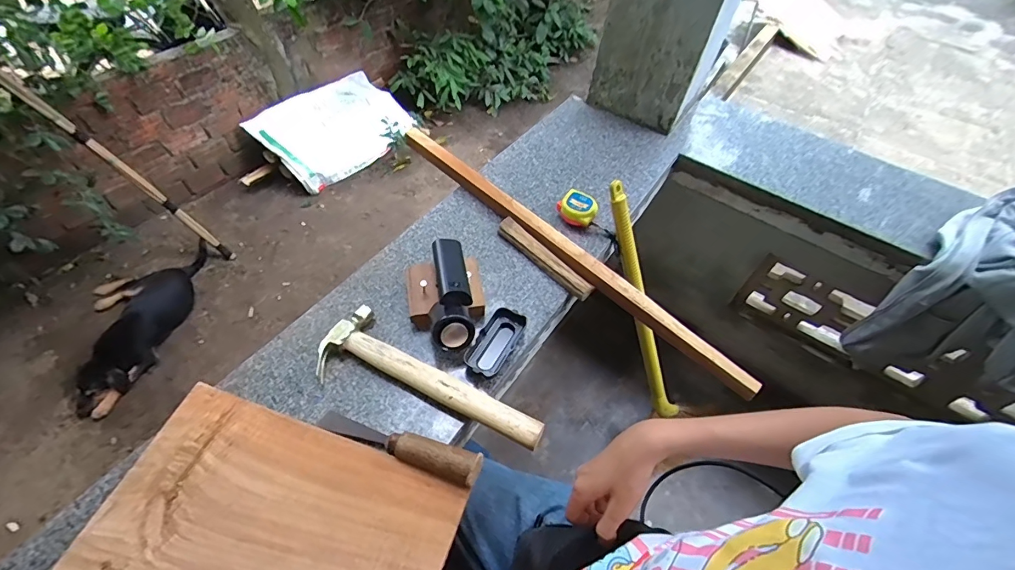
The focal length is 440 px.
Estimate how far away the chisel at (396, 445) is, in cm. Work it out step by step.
Opposite edges: (317, 423), (479, 473)
Physical size: about 20.4 cm
Apparent size = sqrt((479 - 317)^2 + (473 - 423)^2) = 170 px
Depth = focal length * physical size / apparent size = 440 * 20.4 / 170 = 52.8 cm
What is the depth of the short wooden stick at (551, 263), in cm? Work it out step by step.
Opposite edges: (500, 222), (588, 295)
Physical size: about 19.1 cm
Apparent size = sqrt((588 - 500)^2 + (295 - 222)^2) = 114 px
Depth = focal length * physical size / apparent size = 440 * 19.1 / 114 = 73.7 cm
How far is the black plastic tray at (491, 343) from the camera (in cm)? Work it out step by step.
Opposite edges: (515, 312), (475, 374)
Physical size: about 10.6 cm
Apparent size = sqrt((515 - 475)^2 + (374 - 312)^2) = 74 px
Depth = focal length * physical size / apparent size = 440 * 10.6 / 74 = 63.0 cm
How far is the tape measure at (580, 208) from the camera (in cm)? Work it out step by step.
Opposite edges: (557, 202), (593, 221)
Physical size: about 7.4 cm
Apparent size = sqrt((593 - 557)^2 + (221 - 202)^2) = 41 px
Depth = focal length * physical size / apparent size = 440 * 7.4 / 41 = 79.4 cm
